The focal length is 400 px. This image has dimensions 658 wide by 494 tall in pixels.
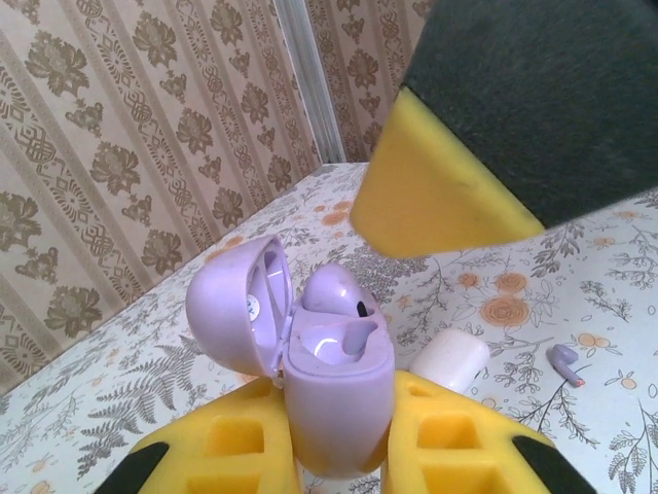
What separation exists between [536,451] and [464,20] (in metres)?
0.067

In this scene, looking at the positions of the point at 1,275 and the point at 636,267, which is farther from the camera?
the point at 1,275

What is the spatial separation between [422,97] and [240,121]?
0.689 meters

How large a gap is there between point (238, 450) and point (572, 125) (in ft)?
0.263

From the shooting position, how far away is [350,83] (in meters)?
0.781

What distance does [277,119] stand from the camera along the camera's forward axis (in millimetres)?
771

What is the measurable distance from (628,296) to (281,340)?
35.1 cm

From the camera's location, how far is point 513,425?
6.7cm

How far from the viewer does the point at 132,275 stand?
1.889 ft

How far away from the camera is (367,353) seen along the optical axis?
70 millimetres

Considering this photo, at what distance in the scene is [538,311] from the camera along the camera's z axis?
0.335 metres

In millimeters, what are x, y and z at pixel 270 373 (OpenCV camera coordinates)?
(-11, 23, 72)

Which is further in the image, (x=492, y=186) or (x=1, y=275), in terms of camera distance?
(x=1, y=275)

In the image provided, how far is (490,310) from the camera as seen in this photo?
351 millimetres

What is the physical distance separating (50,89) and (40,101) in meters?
0.020

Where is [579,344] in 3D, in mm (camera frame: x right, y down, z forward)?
(185, 72, 297)

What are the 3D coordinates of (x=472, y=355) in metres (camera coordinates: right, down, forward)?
(0.103, 0.079, 0.293)

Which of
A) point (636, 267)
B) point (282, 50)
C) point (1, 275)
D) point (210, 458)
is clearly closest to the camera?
point (210, 458)

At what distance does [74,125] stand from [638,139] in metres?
0.593

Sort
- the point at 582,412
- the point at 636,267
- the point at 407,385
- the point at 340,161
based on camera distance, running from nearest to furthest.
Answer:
the point at 407,385, the point at 582,412, the point at 636,267, the point at 340,161

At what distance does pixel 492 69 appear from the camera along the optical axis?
63 mm

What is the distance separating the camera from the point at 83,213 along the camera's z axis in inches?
20.42

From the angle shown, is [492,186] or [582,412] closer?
[492,186]
